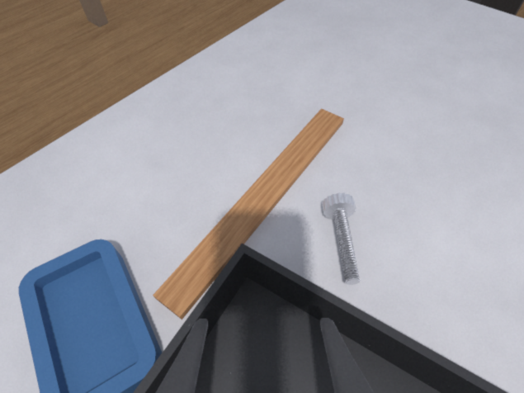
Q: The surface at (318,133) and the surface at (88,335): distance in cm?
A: 18.7cm
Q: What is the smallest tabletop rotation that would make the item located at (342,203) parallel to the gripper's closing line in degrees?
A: 89°
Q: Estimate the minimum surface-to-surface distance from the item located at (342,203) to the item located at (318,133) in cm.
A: 2.6cm
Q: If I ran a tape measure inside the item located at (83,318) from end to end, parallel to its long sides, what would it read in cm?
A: 6.5cm
